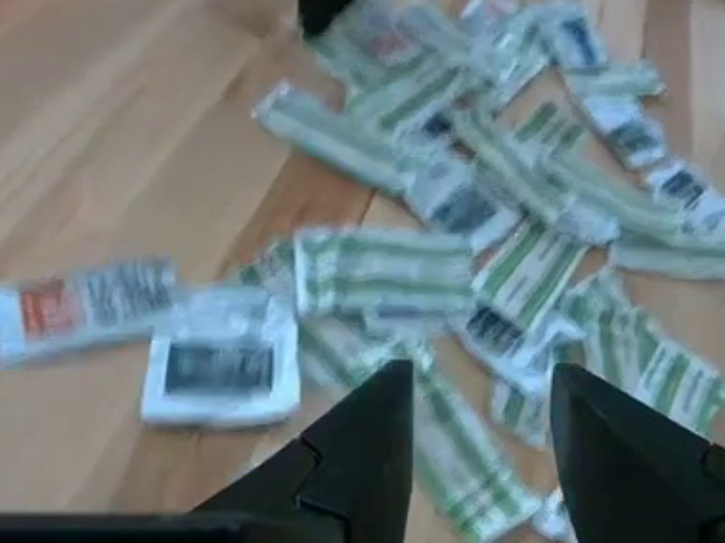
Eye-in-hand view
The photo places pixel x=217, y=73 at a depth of 318 mm.
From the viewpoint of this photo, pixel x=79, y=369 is 219 mm away.
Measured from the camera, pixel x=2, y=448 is 200 mm away.
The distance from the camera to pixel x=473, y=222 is 303 mm.
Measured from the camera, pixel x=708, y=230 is 349 mm away.
